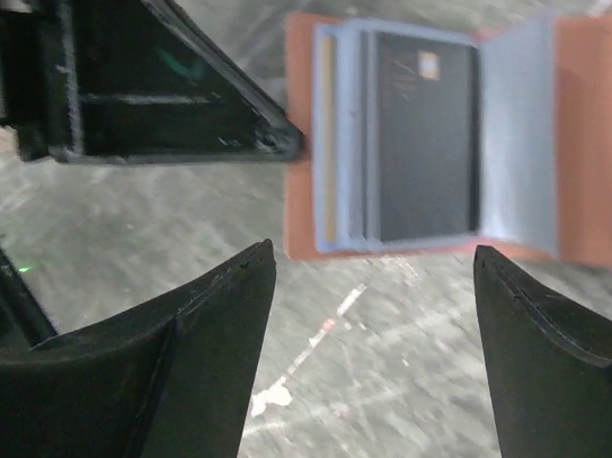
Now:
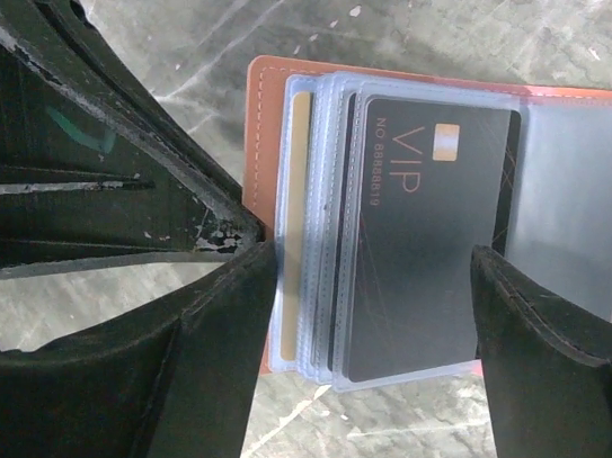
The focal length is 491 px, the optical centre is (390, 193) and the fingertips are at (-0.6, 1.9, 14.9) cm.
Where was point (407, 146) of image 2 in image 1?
[403, 67]
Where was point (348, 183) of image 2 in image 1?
[367, 94]
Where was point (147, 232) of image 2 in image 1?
[221, 138]
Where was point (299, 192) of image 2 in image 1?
[329, 105]
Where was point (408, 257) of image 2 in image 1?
[414, 148]
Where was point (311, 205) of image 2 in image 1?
[340, 112]
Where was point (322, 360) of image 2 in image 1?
[358, 231]
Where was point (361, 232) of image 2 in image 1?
[380, 129]
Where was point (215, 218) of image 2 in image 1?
[270, 126]
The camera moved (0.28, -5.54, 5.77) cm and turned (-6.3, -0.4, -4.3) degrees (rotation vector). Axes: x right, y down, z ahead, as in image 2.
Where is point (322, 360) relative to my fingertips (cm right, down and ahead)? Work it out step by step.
Same point in image 1: (358, 231)
Lens distortion: small
With the camera's turn undone = (358, 231) rotated by (6.3, 0.4, 4.3) degrees = (361, 175)
Parallax in y = 175 − 360 = -185 px
Pixels from centre = 175 − 193 = -18 px
Depth = (focal length × move down − pixels from centre × move ahead) ÷ parallax = (491 × (-5.54) − (-18) × 5.77) ÷ (-185) = (-2720.14 − (-103.86)) ÷ (-185) = -2616.28 ÷ (-185) = 14.1 cm
Right of the camera = (x − centre x) × depth ÷ focal length = (322 − 390) × 14.1 ÷ 491 = -2.0 cm
Down from the camera = (y − centre y) × depth ÷ focal length = (360 − 193) × 14.1 ÷ 491 = 4.8 cm
Offset = (right, down, depth) − fingertips = (-2.0, 4.8, 14.1) − (-0.6, 1.9, 14.9) = (-1.4, 2.9, -0.8) cm
Between the fingers? maybe
